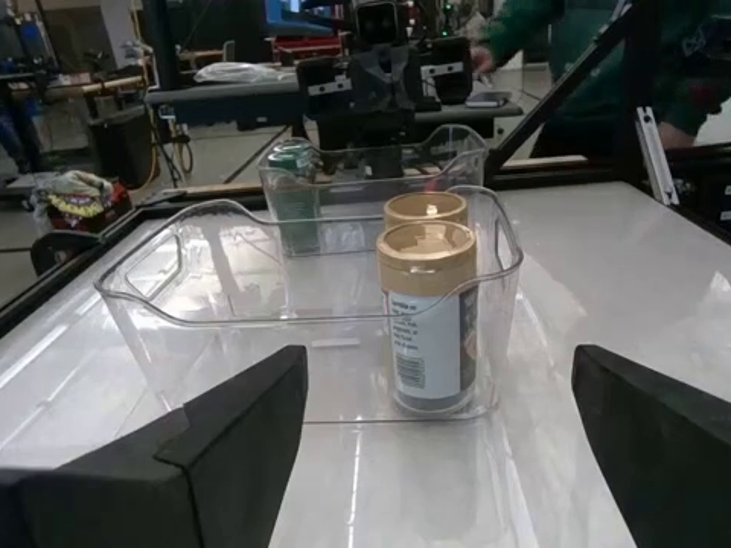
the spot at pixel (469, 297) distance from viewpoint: 11 inches
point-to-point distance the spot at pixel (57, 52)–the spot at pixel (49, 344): 176 inches
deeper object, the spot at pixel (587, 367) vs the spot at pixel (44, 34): the spot at pixel (44, 34)
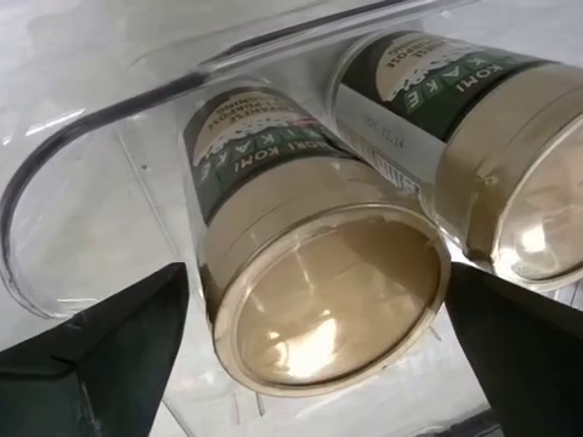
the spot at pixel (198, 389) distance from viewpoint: 11 inches
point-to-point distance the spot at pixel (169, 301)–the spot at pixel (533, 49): 9 inches
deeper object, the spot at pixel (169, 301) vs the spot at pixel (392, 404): the spot at pixel (392, 404)
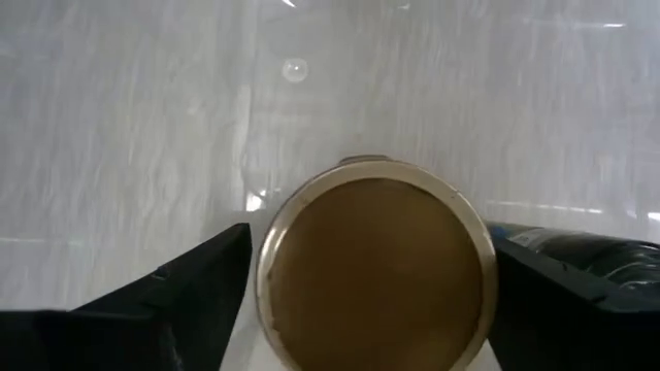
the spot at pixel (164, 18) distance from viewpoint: 8 inches
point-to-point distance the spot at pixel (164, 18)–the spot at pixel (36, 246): 6 inches
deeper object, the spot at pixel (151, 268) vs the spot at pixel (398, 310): the spot at pixel (151, 268)
